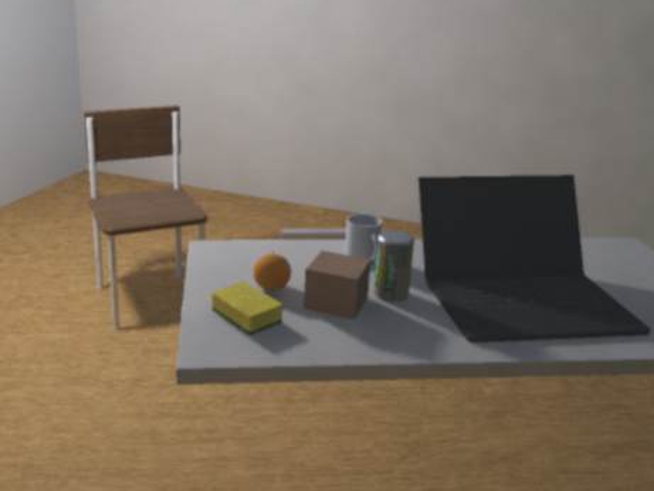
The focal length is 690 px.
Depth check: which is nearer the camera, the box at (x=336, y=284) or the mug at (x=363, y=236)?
The box is in front.
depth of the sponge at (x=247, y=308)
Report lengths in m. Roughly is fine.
1.2 m or so.
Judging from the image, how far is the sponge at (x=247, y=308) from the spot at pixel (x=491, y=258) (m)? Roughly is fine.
Around 0.5 m.
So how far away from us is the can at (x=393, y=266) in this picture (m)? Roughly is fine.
1.3 m or so.
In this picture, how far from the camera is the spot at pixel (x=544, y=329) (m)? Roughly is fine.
1.2 m, roughly.
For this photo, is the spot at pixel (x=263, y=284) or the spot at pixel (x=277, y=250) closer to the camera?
The spot at pixel (x=263, y=284) is closest.
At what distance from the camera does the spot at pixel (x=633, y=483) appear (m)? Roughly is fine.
Around 2.3 m.
